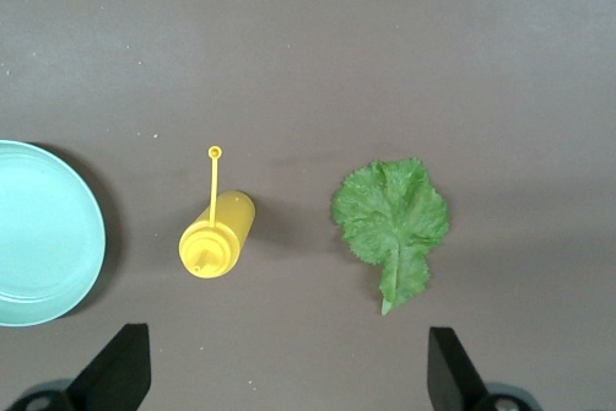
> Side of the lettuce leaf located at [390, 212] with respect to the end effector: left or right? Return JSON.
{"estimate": "right"}
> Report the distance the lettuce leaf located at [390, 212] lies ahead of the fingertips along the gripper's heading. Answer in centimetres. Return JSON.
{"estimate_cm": 33.3}
